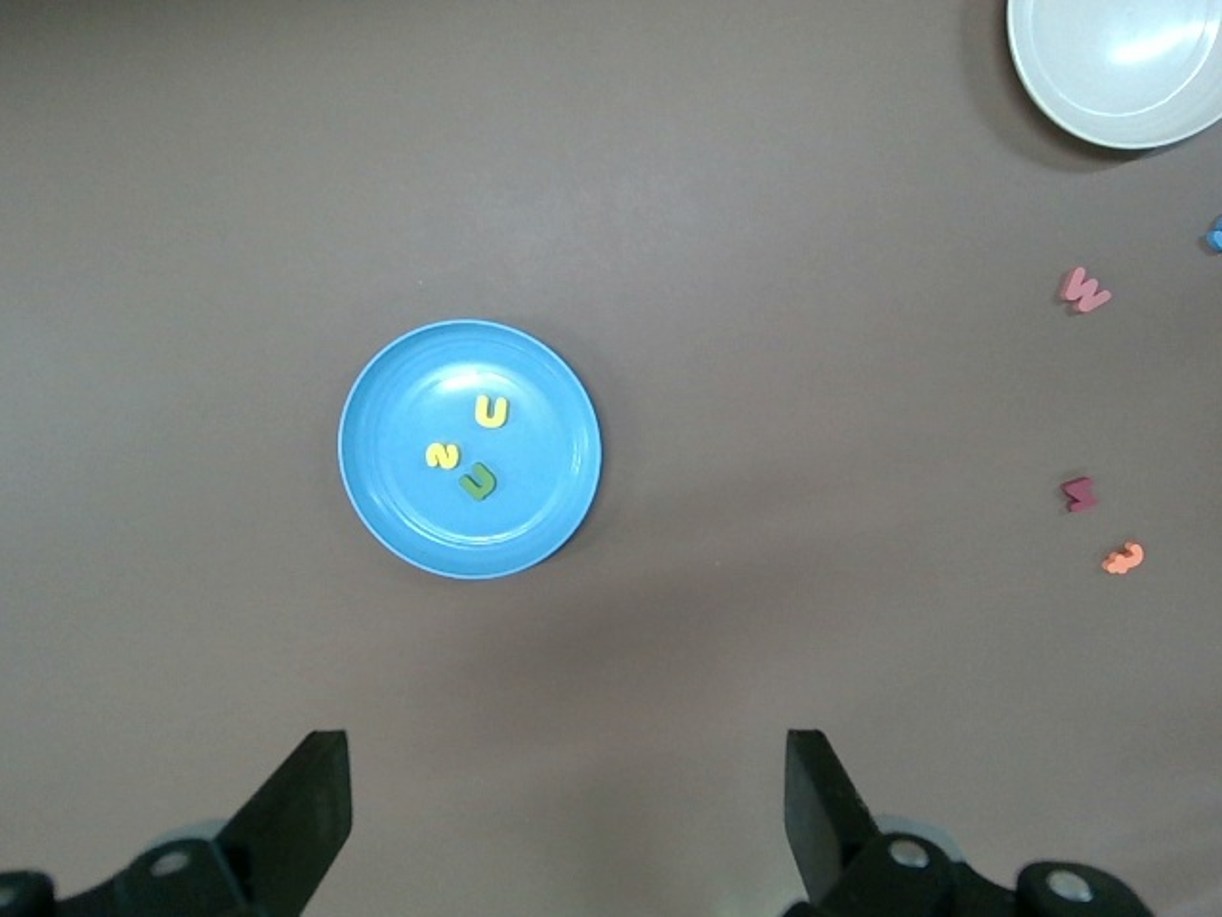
Judging by the image, how wide do you think the blue plate seen at (394, 495) is? [mm] Just the number. 198
If you stretched a string from the blue plate seen at (394, 495) straight to the cream plate seen at (1117, 77), how long would it be? [mm] Just the number. 623
depth from camera for the blue plate seen at (394, 495)
[mm] Just the number. 576
